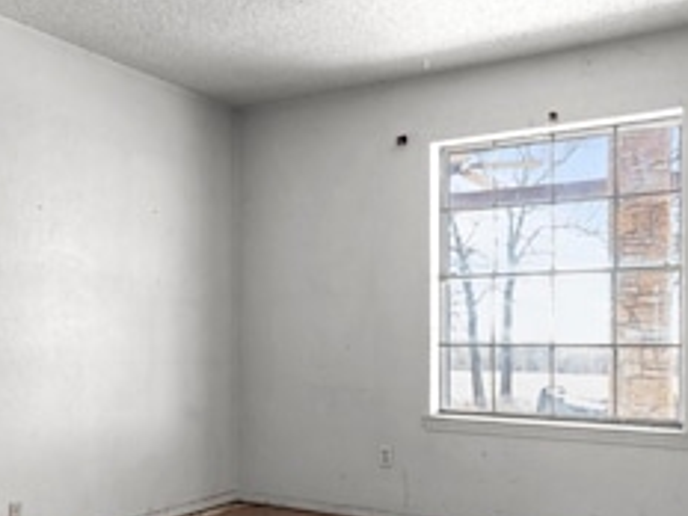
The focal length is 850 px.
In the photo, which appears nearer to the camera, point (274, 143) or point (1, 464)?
point (1, 464)

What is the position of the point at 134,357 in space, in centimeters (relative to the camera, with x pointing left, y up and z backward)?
(119, -56, -462)

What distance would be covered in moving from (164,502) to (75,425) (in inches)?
34.9

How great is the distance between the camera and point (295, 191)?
5.39 meters

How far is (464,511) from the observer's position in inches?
185

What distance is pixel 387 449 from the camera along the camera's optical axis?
496 cm

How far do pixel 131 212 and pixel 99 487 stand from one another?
1.52 meters

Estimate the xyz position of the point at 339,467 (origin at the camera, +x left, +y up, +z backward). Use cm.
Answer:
(5, -127, -510)

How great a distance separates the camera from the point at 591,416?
456 cm

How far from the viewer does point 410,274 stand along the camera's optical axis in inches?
197

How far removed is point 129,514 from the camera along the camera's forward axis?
445 centimetres

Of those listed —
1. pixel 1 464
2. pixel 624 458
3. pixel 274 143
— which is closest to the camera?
pixel 1 464

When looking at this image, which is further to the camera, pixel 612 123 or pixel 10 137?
pixel 612 123

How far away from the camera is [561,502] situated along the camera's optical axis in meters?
4.48

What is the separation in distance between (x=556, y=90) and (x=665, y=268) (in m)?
1.06

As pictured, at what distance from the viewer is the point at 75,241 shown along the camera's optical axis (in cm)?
424

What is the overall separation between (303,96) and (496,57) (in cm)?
122

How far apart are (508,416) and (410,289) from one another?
2.90 ft

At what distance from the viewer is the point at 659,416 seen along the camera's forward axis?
443 centimetres

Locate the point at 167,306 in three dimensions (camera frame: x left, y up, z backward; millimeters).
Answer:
(1059, -296, -4910)

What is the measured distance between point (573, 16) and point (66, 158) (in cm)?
249

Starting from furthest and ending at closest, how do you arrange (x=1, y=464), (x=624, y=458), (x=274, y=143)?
(x=274, y=143) > (x=624, y=458) > (x=1, y=464)

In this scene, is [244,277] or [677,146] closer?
[677,146]
